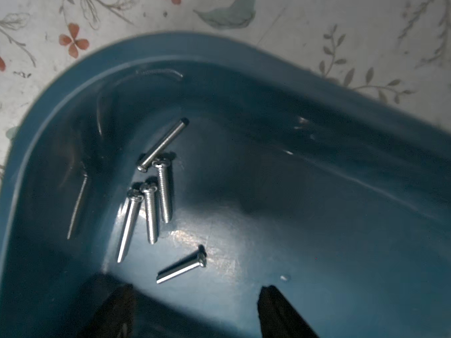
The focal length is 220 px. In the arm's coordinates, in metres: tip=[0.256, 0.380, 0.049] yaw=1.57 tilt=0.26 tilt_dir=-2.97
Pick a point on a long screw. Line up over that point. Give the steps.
Long screw: at (160, 163)
Spot straight below the gripper: (204, 248)
Error right in the image ≈ -0.023 m
Error up in the image ≈ 0.048 m
Image right, in the arm's axes = (cos(yaw), sin(yaw)) = (cos(1.57), sin(1.57)) = (0.001, 1.000)
Image up, in the arm's axes = (-sin(yaw), cos(yaw)) = (-1.000, 0.001)
Move = error right × image right + error up × image up = -0.023 × (0.001, 1.000) + 0.048 × (-1.000, 0.001) = (-0.048, -0.023) m
New position = tip + move = (0.256, 0.380) + (-0.048, -0.023) = (0.208, 0.357) m
Distance to move = √((-0.048)² + (-0.023)²) = 0.053 m
Lined up to begin with (within 0.02 m)? 0.053 ≥ 0.02, so no
